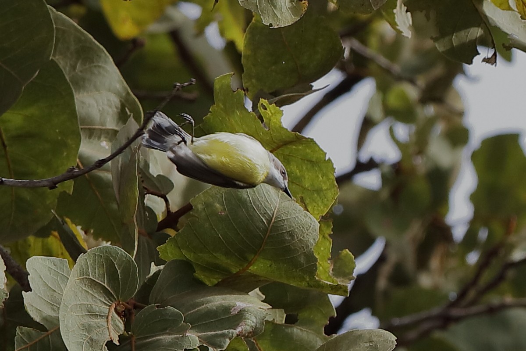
The green leaf seen at [95, 126] appears at a camera distance of 31.2 in.
Side to side, the width of the bird seen at [216, 155] is about 1.3 in.
The bird seen at [216, 155] lies at roughly 25.4 in from the camera.
